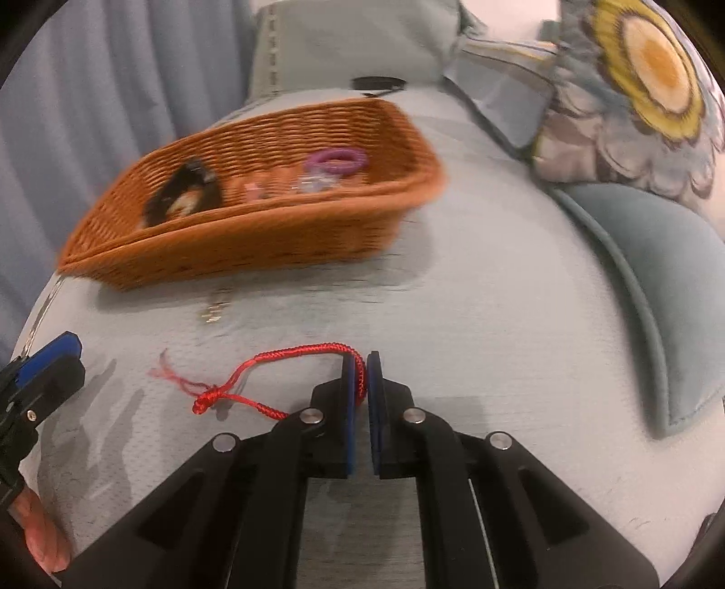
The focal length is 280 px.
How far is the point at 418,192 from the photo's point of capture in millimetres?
110

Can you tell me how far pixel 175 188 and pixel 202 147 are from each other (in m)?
0.091

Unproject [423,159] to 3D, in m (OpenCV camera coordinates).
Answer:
(0.031, -0.067, 0.125)

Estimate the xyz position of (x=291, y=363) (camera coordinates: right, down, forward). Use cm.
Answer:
(-3.4, 3.4, 13.0)

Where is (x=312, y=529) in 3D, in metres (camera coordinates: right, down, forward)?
(-0.019, 0.094, 0.081)

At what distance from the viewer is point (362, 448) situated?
104 mm

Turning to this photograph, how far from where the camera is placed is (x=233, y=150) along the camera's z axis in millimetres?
234

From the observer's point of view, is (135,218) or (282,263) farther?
(135,218)

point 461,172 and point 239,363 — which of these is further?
point 461,172

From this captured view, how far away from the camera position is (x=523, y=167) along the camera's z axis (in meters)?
0.294

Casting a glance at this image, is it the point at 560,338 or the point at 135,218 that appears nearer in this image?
the point at 560,338

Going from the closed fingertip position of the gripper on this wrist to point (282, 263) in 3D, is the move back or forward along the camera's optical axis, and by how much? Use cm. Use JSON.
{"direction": "forward", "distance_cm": 3.7}

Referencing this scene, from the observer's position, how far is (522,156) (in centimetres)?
30.8

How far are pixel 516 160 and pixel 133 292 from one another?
1.502ft

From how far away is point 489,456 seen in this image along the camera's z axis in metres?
0.060

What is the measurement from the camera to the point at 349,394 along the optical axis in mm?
91

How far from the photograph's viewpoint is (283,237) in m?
0.134

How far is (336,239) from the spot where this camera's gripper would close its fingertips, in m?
0.067

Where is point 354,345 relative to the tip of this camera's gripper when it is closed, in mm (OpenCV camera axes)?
(-4, -11, 7)

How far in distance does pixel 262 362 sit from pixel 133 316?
0.401 feet

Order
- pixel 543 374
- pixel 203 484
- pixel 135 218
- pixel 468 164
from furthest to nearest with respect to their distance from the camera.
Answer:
1. pixel 468 164
2. pixel 135 218
3. pixel 543 374
4. pixel 203 484

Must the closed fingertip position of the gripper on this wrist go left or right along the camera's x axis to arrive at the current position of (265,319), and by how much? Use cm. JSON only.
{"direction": "left", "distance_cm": 5.3}

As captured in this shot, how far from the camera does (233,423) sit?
0.362 feet

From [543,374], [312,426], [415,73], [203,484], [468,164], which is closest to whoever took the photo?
[203,484]

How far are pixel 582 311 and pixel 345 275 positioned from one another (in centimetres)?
16.7

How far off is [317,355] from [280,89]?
108.0cm

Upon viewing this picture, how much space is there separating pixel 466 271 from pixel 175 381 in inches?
7.29
